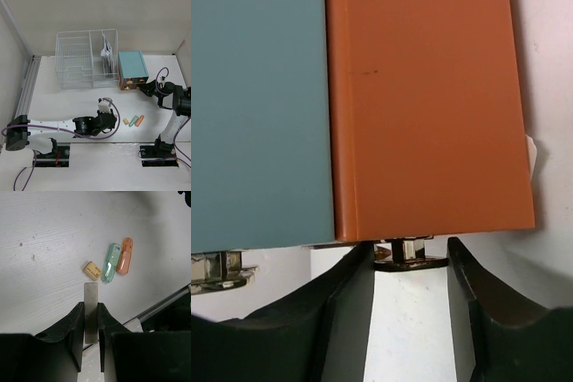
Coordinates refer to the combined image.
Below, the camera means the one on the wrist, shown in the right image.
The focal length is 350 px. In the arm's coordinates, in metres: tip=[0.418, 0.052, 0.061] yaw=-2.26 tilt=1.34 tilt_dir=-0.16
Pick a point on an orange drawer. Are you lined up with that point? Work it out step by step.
Orange drawer: at (423, 111)
Going straight down, the gripper lands at: (485, 244)
Error right in the picture ≈ 0.043 m (as if seen from straight overhead; perspective puts the point's pixel left of the landing spot)
Error up in the picture ≈ 0.042 m
Picture right, in the arm's axes = (cos(yaw), sin(yaw)) = (cos(-2.26), sin(-2.26)) = (-0.636, -0.772)
Picture up, in the arm's axes = (-sin(yaw), cos(yaw)) = (0.772, -0.636)
Move = error right × picture right + error up × picture up = 0.043 × (-0.636, -0.772) + 0.042 × (0.772, -0.636) = (0.005, -0.060) m
Goal = tip + move = (0.418, 0.052) + (0.005, -0.060) = (0.423, -0.008) m
Length of the move = √(0.005² + (-0.060)²) = 0.060 m
Lined up (within 0.02 m)? 0.060 ≥ 0.02, so no
